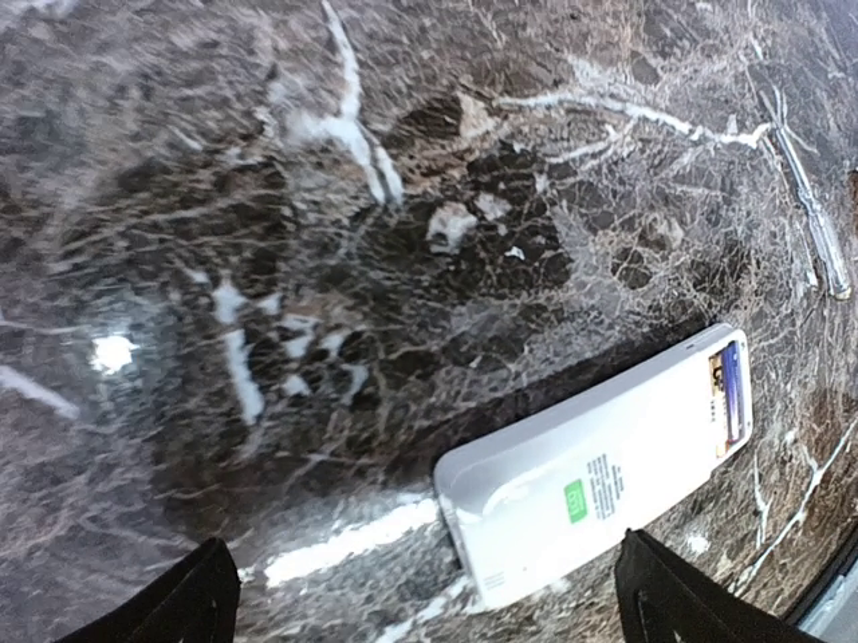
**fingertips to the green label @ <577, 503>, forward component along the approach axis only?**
Moving straight along its axis, the tool tip reaches the level of the green label @ <577, 503> after 3.3 cm.

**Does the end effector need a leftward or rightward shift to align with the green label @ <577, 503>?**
To grasp the green label @ <577, 503>, the jaws have to slide right.

